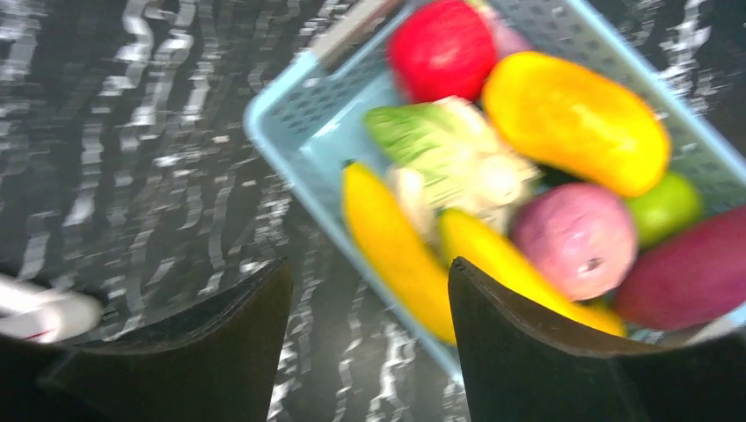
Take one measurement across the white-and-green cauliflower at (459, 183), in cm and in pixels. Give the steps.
Physical size ≈ 11.4 cm
Opposite edges: (383, 107), (505, 228)
Size in the image = √((505 − 383)² + (228 − 107)²) = 172 px
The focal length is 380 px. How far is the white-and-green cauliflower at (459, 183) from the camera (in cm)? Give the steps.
Depth = focal length × physical size / size in the image = 380 × 11.4 / 172 = 25.2 cm
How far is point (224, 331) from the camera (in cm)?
8.1
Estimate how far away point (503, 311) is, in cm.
9.0
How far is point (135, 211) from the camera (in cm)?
35.1
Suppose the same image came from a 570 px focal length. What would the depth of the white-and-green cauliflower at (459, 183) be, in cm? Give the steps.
Depth = focal length × physical size / size in the image = 570 × 11.4 / 172 = 37.8 cm
